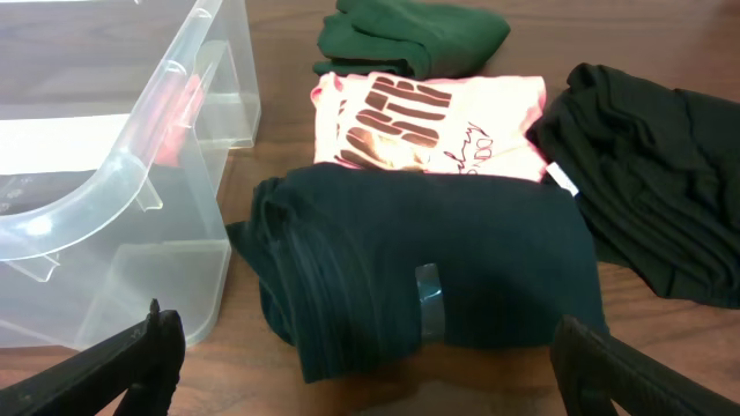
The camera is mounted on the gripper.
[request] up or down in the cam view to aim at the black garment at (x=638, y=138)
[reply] up
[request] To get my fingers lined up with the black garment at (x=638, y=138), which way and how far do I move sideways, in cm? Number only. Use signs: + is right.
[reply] 17.4
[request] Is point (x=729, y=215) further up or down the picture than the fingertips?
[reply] up
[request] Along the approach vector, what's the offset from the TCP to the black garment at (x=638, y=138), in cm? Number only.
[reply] 16.6
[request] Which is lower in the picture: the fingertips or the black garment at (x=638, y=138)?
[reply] the fingertips
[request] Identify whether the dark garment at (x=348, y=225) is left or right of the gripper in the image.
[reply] left
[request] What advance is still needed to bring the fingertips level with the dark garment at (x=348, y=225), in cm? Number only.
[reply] 11.9
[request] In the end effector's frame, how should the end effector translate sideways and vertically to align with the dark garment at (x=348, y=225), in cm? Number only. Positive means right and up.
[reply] [-1.1, -2.8]
